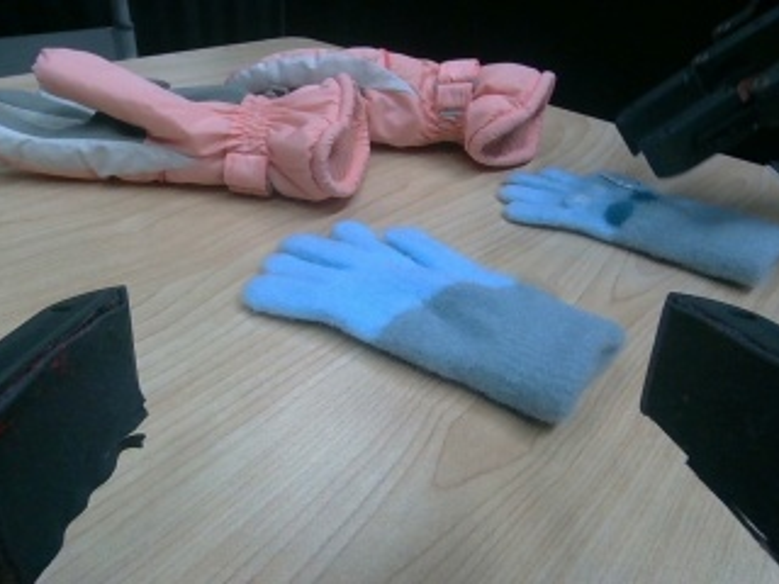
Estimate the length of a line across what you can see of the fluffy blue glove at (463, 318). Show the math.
Physical size: about 13.3 cm
Edge pixels: (279, 248), (599, 371)
Size in the image = sqrt((599 - 279)^2 + (371 - 248)^2) = 343 px
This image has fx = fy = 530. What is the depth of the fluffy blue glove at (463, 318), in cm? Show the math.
Depth = focal length * physical size / size in the image = 530 * 13.3 / 343 = 20.6 cm
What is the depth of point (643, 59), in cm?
45.5
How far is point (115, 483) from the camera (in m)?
0.141
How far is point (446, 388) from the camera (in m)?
0.177
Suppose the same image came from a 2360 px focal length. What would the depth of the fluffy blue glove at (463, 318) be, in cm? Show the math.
Depth = focal length * physical size / size in the image = 2360 * 13.3 / 343 = 91.5 cm
